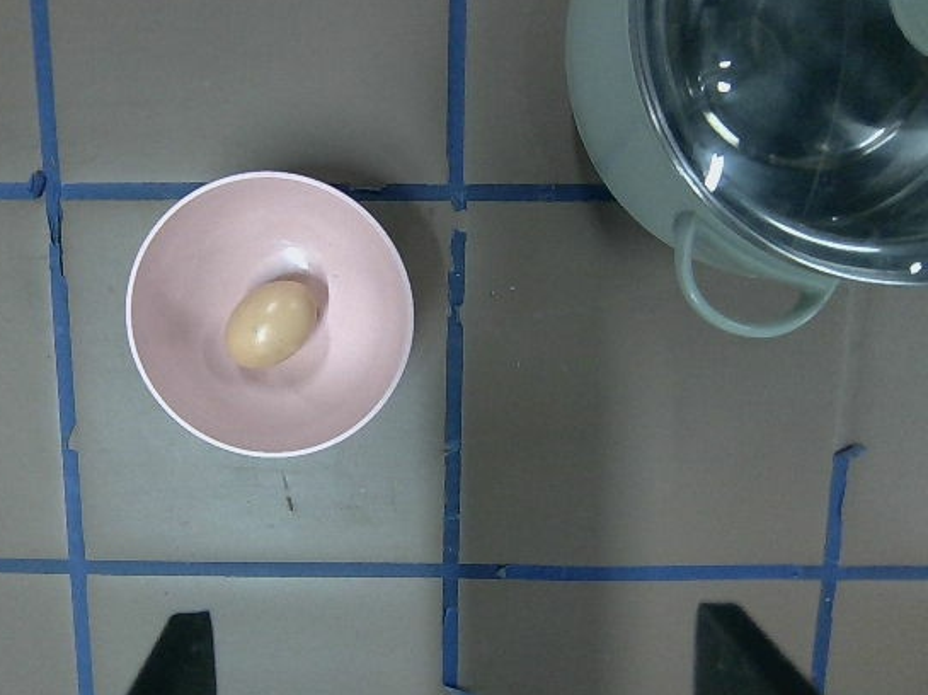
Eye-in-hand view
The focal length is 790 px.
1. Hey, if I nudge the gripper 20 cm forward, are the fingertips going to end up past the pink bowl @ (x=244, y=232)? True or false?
False
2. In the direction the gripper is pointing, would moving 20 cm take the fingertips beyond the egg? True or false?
False
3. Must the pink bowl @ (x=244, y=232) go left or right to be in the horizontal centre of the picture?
Right
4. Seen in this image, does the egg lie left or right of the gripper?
Left
